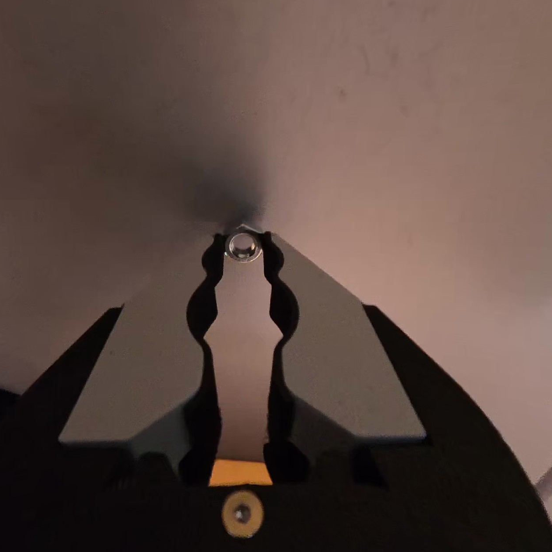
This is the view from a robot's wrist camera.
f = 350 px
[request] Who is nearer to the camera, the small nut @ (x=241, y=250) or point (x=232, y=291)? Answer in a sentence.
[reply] The closer one is the small nut @ (x=241, y=250).
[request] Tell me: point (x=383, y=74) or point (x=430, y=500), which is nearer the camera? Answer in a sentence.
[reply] Point (x=430, y=500) is in front.
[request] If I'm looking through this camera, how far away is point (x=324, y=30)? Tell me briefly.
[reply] 5.0 inches or so.
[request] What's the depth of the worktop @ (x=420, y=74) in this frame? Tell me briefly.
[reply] Roughly 5.5 inches.
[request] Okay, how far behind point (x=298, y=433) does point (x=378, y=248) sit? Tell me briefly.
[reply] 4.1 inches farther.
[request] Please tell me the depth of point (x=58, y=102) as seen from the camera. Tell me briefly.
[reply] Maybe 4.9 inches.
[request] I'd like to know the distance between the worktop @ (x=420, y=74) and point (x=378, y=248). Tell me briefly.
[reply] Best guess: 3.0 inches.
